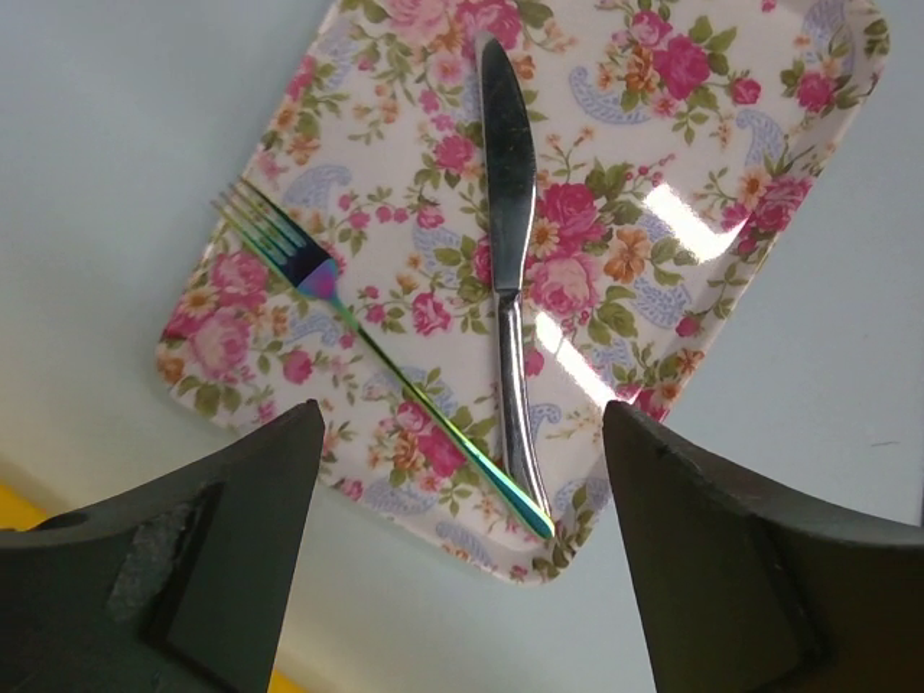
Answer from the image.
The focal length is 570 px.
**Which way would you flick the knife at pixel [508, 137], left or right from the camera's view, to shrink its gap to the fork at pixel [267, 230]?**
left

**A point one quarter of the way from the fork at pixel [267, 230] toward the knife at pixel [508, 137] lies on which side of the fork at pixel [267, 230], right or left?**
right

